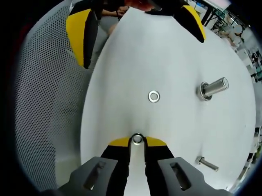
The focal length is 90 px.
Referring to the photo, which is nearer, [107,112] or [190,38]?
[107,112]

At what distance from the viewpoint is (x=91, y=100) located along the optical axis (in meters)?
0.136

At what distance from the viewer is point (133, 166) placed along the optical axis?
0.374ft

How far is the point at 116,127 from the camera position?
0.127 m

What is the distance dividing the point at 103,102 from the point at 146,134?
84 millimetres

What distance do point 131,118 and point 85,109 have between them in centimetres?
8.1

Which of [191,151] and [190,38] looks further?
[190,38]

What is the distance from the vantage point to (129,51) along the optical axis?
15.3 centimetres

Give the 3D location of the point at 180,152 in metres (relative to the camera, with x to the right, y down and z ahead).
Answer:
(0.081, 0.092, 0.116)

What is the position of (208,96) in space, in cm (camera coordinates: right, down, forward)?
(13.6, -0.6, 11.5)

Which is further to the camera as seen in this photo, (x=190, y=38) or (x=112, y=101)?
(x=190, y=38)

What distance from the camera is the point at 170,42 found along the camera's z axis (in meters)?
0.159

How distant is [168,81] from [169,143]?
0.344ft

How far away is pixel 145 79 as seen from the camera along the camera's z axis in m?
0.141

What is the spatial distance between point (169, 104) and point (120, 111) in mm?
79

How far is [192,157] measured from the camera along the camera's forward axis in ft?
0.366

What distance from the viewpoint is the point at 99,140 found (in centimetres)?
12.3

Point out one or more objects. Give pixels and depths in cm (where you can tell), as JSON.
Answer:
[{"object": "small upright bolt", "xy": [208, 164]}, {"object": "loose washer", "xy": [154, 96], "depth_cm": 13.5}, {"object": "grey mesh chair", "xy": [49, 106]}, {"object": "large upright bolt", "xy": [212, 87]}]
